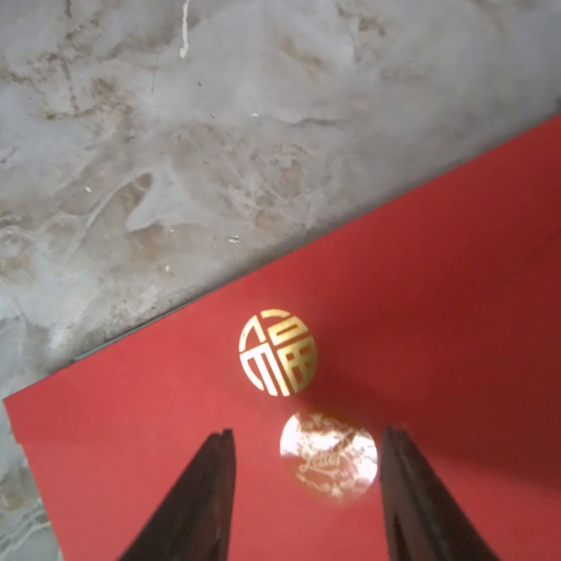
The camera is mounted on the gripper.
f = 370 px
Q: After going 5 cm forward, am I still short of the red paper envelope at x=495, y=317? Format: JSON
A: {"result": false}
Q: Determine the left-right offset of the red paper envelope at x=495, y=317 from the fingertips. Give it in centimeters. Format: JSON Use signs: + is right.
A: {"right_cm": 5.2}
